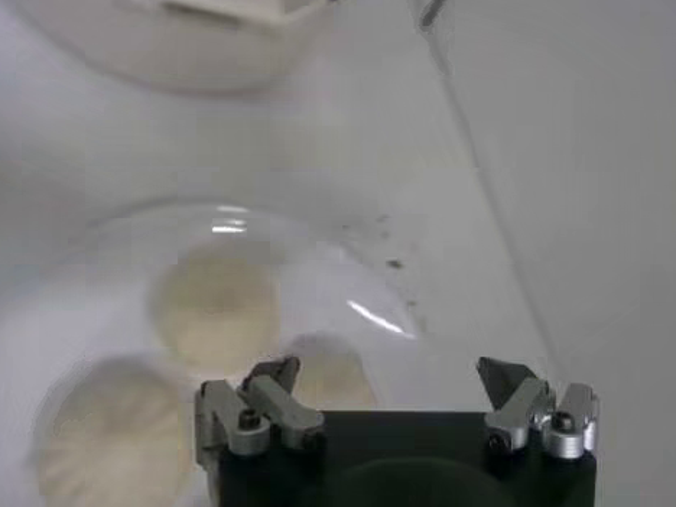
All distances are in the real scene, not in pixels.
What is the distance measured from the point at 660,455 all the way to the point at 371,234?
308mm

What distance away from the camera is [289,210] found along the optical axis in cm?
38.3

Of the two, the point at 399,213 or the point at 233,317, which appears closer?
the point at 233,317

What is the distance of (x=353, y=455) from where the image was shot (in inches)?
5.63

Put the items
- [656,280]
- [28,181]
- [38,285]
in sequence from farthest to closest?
[656,280] → [28,181] → [38,285]

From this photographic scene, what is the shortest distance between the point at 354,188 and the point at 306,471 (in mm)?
307

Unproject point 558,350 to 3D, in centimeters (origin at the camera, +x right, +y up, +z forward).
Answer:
(21.0, -9.2, 43.7)

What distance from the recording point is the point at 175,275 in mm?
332

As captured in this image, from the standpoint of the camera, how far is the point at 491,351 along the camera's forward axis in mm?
412

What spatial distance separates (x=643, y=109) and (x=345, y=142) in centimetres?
25.5

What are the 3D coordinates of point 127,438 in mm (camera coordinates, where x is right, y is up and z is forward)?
(-128, -113, 296)

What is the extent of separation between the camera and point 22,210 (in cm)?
32.2

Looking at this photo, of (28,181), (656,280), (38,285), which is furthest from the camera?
(656,280)

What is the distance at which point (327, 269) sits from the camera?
0.372 meters

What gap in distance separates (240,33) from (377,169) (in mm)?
159

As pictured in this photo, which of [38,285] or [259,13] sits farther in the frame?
[259,13]

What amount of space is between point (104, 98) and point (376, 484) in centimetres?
35.0

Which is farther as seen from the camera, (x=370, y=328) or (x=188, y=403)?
(x=370, y=328)

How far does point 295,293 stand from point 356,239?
7.0cm

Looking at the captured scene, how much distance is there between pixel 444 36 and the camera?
522mm

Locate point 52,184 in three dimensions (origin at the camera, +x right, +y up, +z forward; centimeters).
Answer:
(-19.4, 4.7, 33.4)

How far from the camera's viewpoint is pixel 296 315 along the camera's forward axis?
357 millimetres

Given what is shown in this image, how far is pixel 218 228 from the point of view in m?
0.350
